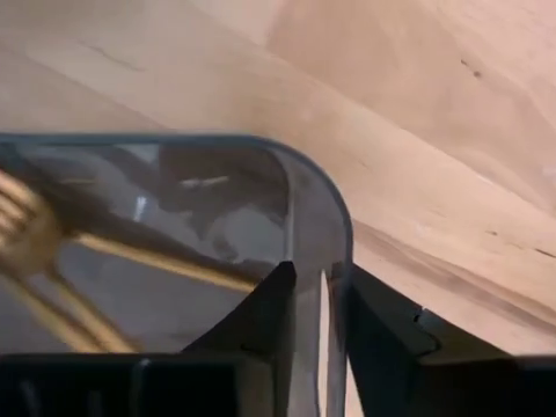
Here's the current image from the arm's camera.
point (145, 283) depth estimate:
0.170 metres
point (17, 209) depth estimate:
0.153 metres
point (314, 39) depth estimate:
0.147 metres
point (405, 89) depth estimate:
0.153 metres
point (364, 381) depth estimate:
0.085 metres
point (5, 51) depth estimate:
0.145 metres
